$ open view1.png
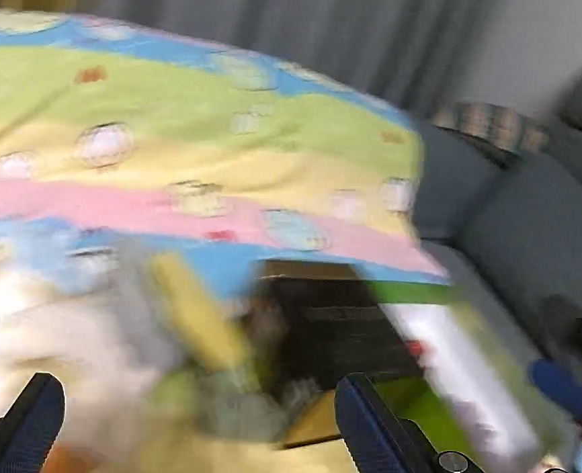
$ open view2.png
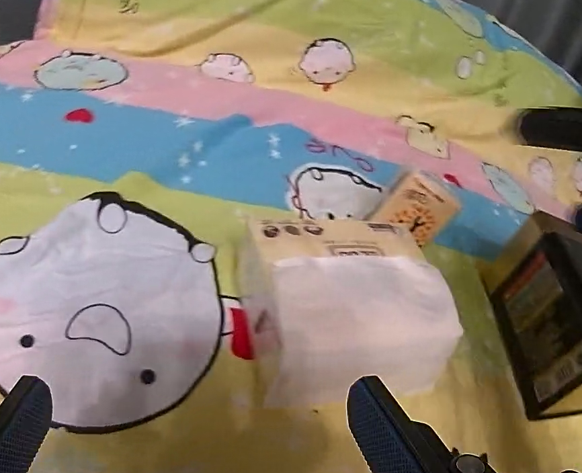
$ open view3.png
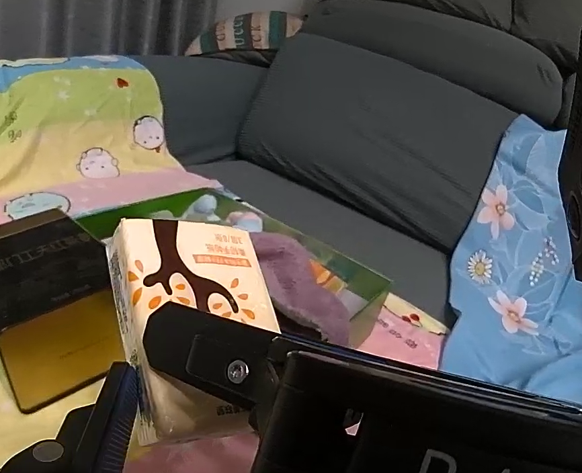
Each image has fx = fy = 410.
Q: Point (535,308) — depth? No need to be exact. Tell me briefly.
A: About 26 inches.
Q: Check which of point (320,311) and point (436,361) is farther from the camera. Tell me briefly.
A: Point (436,361).
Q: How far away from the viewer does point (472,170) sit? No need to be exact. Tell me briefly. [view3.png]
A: Roughly 29 inches from the viewpoint.
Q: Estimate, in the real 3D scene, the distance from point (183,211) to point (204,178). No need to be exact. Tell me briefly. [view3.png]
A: Estimated: 10 inches.
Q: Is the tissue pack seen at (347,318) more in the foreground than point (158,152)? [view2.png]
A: yep
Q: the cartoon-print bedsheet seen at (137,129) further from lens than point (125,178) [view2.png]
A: yep
